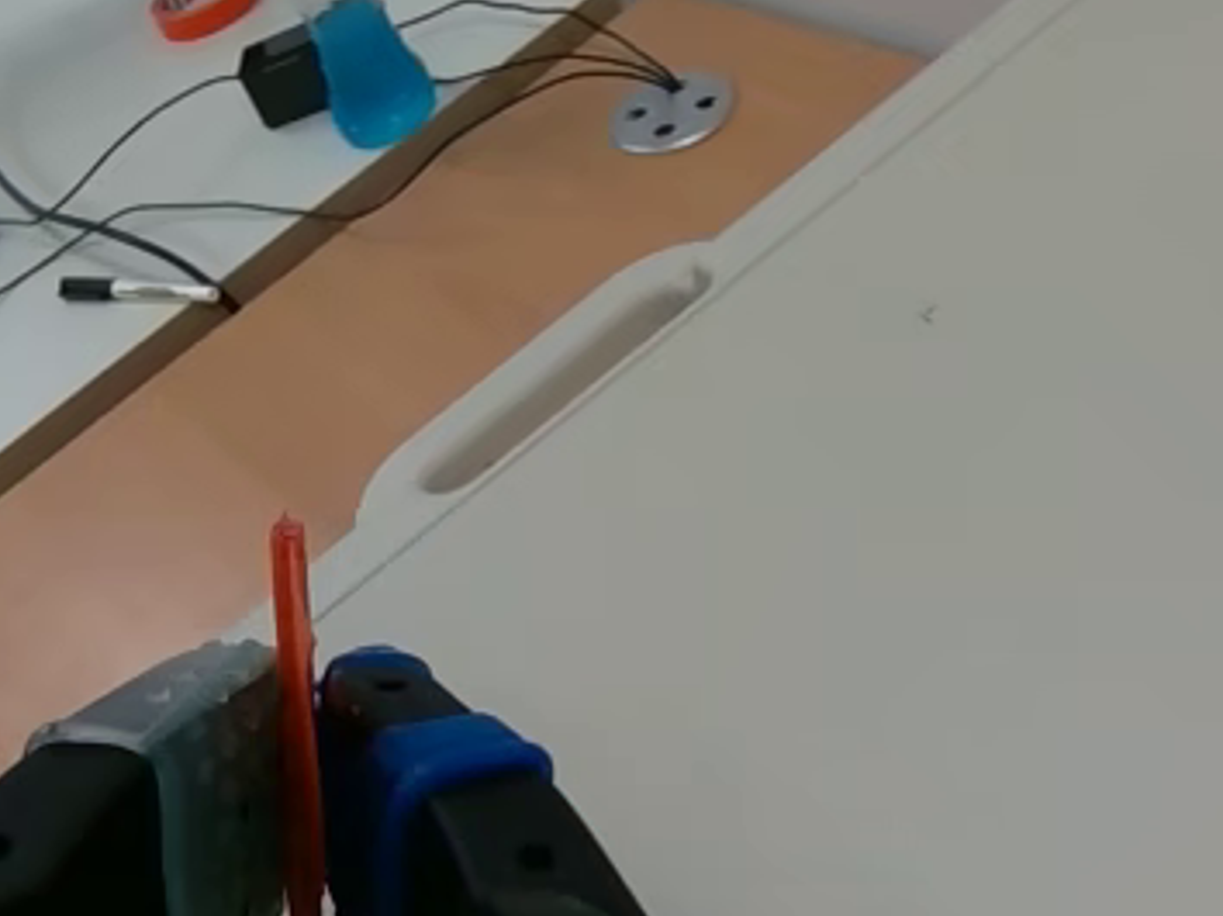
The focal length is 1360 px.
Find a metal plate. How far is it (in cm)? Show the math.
Position in the image: (658, 122)
Edges: (614, 133), (733, 96)
Size in pixels = √((733 - 614)² + (133 - 96)²) = 125 px
Actual size ≈ 7.1 cm
Depth = focal length · actual size / size in pixels = 1360 · 7.1 / 125 = 77.2 cm
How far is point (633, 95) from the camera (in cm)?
81.7
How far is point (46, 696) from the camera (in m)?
0.702
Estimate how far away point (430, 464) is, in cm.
38.5
